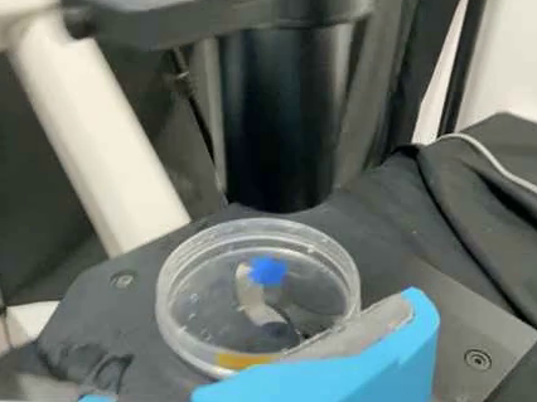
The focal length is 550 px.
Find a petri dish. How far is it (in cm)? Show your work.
Position in the image: (252, 286)
Endpoints: (161, 334), (339, 245)
Apparent size = √((339 − 161)² + (334 − 245)²) = 199 px
Physical size ≈ 9.7 cm
Distance = focal length × physical size ÷ apparent size = 550 × 9.7 ÷ 199 = 26.8 cm
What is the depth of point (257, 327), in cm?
26.2
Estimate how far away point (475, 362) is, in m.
0.249
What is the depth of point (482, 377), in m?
0.243
